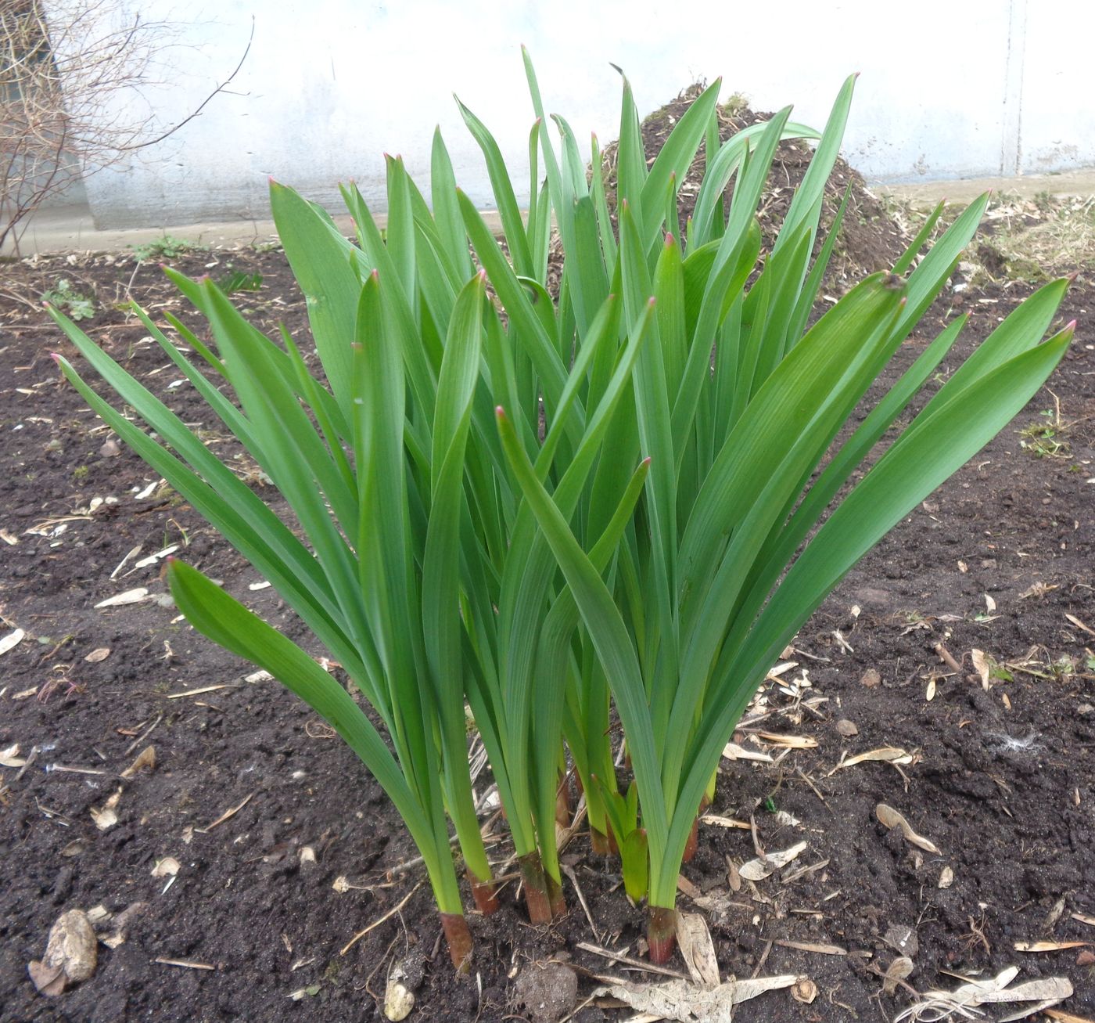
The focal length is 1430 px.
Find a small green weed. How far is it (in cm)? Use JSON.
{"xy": [164, 249], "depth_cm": 159.5}
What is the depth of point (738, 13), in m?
1.808
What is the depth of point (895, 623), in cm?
72.0
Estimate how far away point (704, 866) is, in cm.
57.1
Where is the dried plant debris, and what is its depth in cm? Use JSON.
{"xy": [698, 949], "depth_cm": 53.4}
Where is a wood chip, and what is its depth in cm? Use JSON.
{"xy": [876, 756], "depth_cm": 62.3}
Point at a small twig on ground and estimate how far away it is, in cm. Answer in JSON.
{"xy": [380, 920], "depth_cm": 55.7}
